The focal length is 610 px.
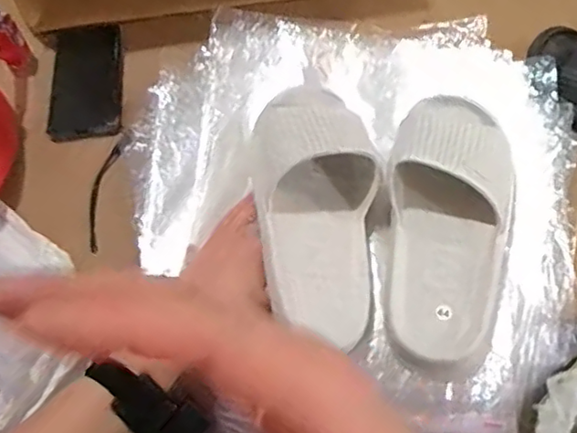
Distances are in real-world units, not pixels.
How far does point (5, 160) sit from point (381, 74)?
1.297 feet

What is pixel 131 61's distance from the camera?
72.6cm

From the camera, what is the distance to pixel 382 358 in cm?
50.5

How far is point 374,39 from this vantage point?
26.00 inches

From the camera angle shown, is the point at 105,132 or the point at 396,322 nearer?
the point at 396,322

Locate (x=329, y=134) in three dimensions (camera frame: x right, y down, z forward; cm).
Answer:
(3.6, -7.1, 52.8)

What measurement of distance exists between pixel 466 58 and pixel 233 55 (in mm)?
247

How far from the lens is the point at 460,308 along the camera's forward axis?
0.51 m

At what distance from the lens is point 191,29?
0.80 meters

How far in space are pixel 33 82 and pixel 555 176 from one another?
23.43 inches

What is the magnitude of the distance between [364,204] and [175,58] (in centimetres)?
30.6

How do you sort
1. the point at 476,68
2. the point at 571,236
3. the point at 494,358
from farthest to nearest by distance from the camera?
the point at 476,68 > the point at 571,236 > the point at 494,358

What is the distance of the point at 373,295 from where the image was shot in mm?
526

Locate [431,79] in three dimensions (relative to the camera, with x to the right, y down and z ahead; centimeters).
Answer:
(15.1, -14.5, 63.4)

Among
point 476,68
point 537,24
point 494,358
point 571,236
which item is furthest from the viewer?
point 537,24

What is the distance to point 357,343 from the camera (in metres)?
0.50

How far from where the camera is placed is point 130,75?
0.72 m

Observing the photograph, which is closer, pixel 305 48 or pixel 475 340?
pixel 475 340

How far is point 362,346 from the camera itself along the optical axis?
1.665 feet

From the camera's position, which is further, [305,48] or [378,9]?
[378,9]

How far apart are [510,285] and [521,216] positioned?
6.7cm

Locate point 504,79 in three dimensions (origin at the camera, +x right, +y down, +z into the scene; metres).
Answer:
(0.225, -0.142, 0.620)

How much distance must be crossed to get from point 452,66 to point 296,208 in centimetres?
24.8
